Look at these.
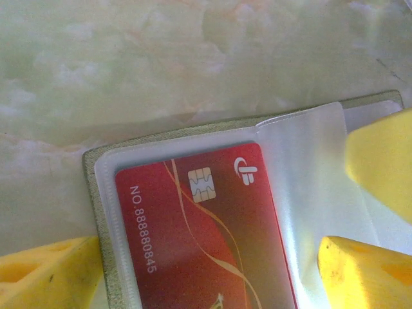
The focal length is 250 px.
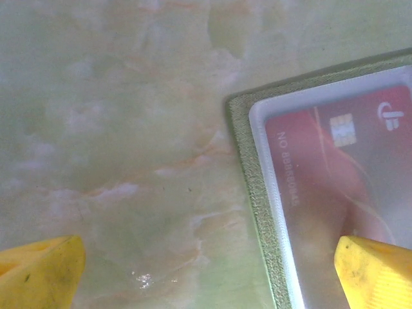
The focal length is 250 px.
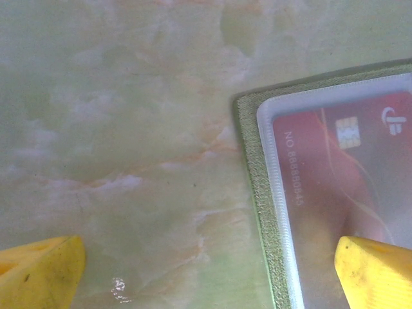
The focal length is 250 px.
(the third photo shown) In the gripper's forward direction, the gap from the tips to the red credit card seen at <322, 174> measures 16 mm.
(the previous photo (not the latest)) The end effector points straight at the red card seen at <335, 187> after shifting 50 mm right and 12 mm up.
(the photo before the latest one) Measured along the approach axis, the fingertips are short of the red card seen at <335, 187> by 13 mm.
